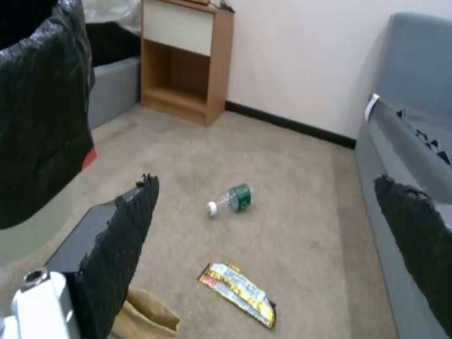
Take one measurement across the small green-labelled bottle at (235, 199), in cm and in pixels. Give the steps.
True span ≈ 15.5 cm
Opposite edges: (207, 210), (251, 194)
Apparent span = √((251 − 207)² + (210 − 194)²) = 47 px
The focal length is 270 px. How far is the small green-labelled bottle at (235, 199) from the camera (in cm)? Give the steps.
Distance from the camera = focal length × true span / apparent span = 270 × 15.5 / 47 = 89.0 cm
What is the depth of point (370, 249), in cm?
88.5
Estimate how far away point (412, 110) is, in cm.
96.1
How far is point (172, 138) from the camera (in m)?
1.244
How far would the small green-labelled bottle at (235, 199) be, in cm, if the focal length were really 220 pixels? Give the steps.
Distance from the camera = focal length × true span / apparent span = 220 × 15.5 / 47 = 72.6 cm
